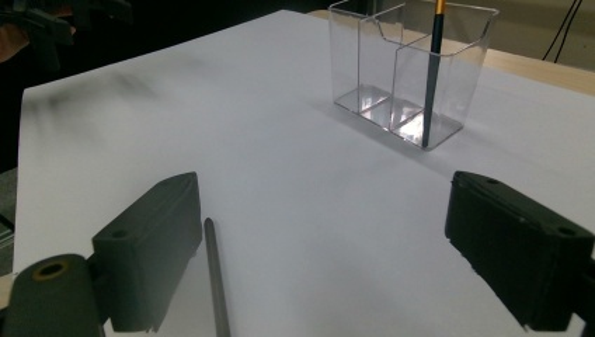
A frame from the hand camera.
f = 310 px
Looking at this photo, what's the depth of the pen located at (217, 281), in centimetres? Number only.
19.7
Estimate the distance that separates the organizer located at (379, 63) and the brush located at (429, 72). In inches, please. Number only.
1.9
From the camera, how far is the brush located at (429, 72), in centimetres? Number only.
22.3
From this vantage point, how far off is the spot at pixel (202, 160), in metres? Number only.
0.293
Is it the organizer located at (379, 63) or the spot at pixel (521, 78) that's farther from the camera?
spot at pixel (521, 78)
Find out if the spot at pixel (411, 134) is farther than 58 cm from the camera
no
